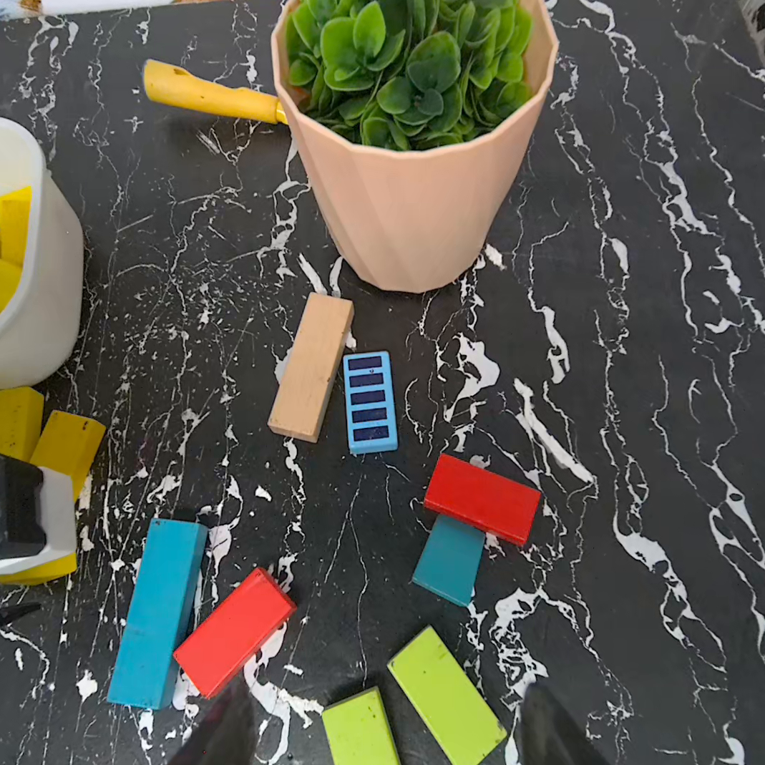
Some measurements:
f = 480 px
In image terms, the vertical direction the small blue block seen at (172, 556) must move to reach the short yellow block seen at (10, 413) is up.
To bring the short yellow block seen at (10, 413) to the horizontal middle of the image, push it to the right.
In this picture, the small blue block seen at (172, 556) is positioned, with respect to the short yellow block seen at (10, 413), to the right.
